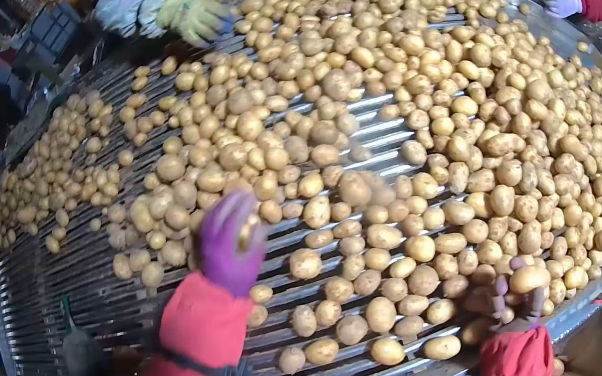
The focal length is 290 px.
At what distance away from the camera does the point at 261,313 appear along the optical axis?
1.476ft

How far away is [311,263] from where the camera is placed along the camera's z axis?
44.4cm

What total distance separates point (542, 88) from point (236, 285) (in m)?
0.629

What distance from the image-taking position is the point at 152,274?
490mm

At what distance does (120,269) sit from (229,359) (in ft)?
1.037

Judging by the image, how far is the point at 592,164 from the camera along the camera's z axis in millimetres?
373

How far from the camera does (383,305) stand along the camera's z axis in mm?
409

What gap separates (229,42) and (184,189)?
0.391m

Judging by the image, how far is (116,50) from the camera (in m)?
0.651

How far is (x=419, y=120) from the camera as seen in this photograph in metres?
0.490

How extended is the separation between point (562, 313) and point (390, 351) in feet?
1.079

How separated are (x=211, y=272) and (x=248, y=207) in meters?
0.098

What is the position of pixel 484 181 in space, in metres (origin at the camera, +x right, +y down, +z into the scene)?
(0.312, -0.014, 0.432)

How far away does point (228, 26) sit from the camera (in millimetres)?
543

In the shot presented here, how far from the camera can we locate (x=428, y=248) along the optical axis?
1.395 ft

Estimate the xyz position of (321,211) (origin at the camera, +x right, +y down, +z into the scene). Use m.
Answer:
(0.034, 0.038, 0.473)

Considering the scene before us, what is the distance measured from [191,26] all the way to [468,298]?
28.38 inches

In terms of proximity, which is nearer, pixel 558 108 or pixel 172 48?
pixel 558 108

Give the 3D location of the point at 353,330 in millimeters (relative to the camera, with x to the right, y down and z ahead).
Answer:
(73, 215, 399)
